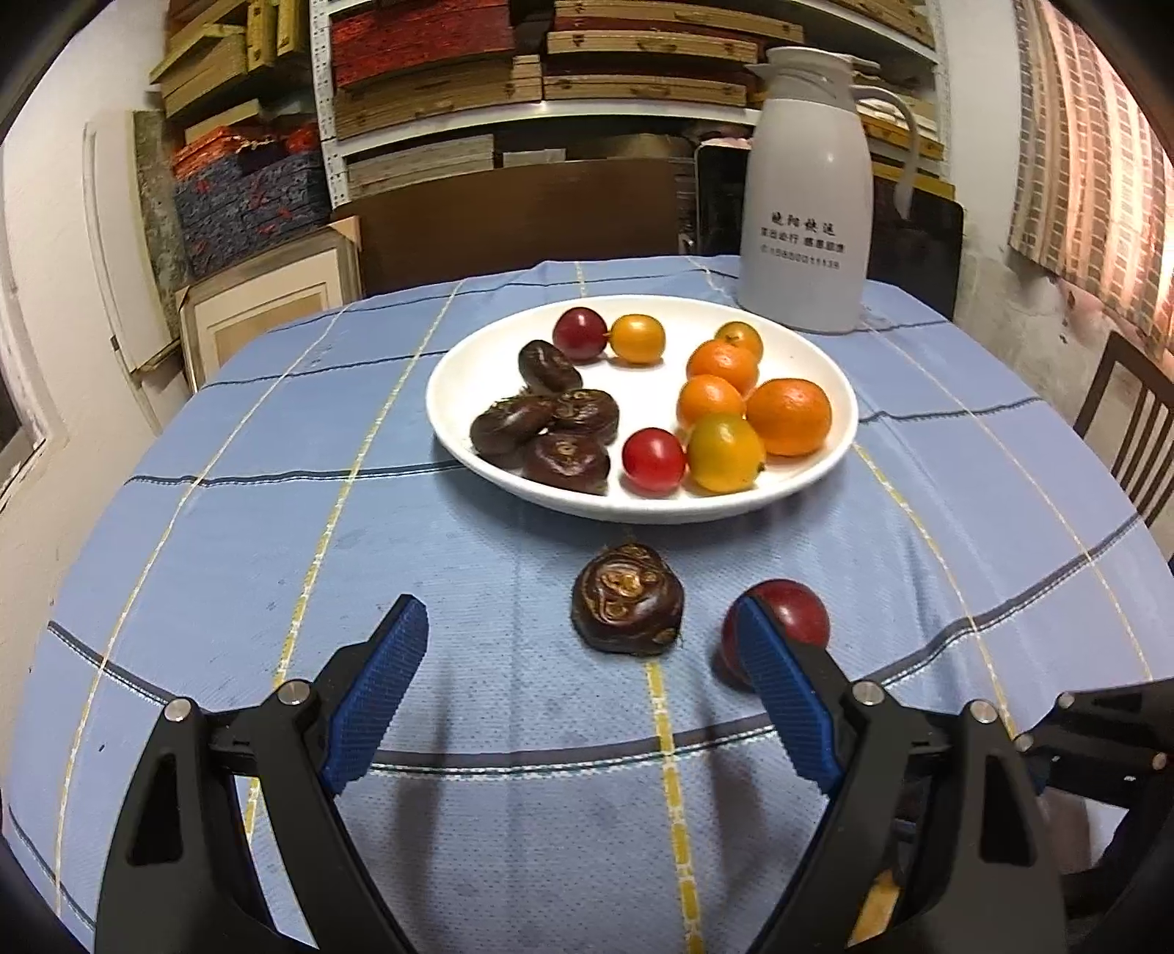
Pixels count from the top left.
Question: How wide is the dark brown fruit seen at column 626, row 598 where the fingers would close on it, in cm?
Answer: 4.0 centimeters wide.

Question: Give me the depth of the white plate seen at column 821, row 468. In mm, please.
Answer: I'd say 176 millimeters.

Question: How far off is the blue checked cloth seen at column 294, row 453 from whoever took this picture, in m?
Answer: 0.273 meters.

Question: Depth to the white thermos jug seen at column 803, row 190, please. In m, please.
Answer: Maybe 0.306 meters.

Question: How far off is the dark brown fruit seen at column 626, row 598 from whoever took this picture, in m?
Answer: Estimated at 0.156 meters.

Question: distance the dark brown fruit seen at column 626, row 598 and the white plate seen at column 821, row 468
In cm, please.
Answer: I get 10.2 centimeters.

